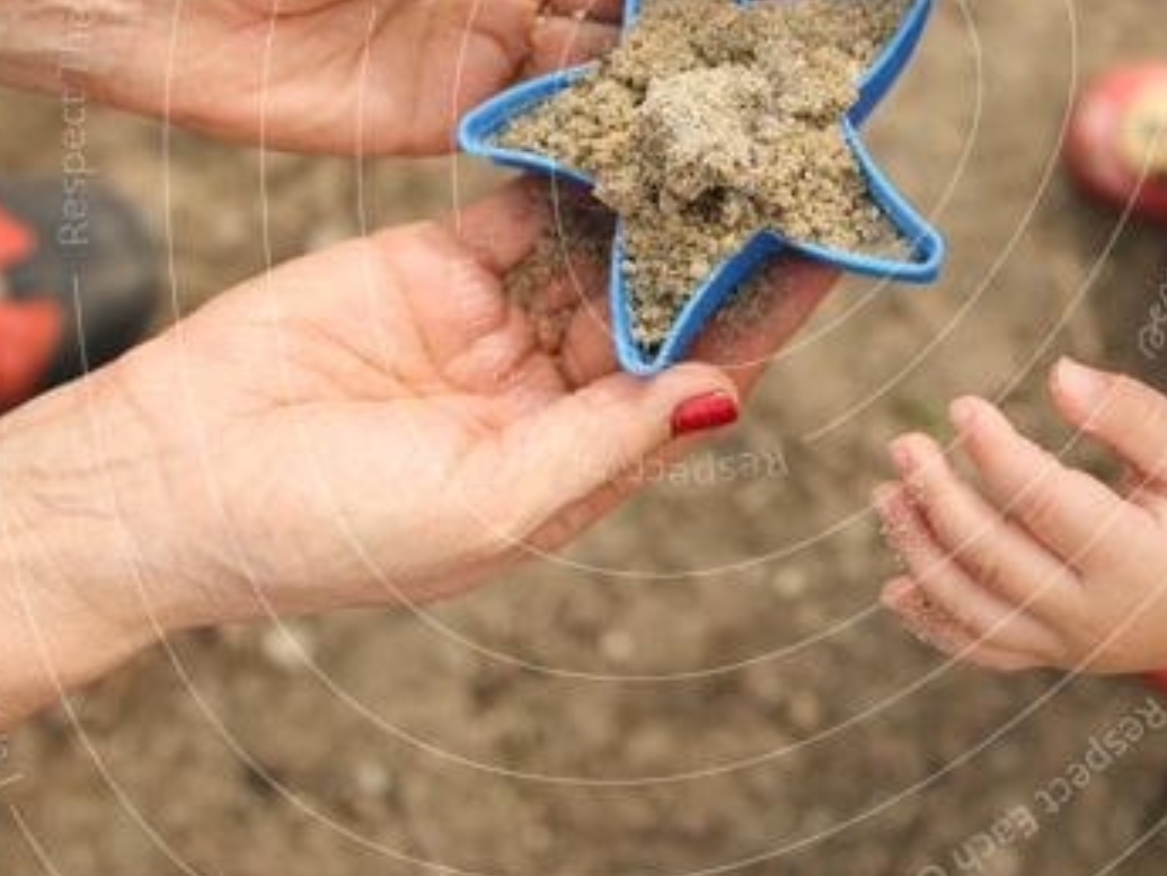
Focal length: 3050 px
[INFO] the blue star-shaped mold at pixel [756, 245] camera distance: 0.692 m
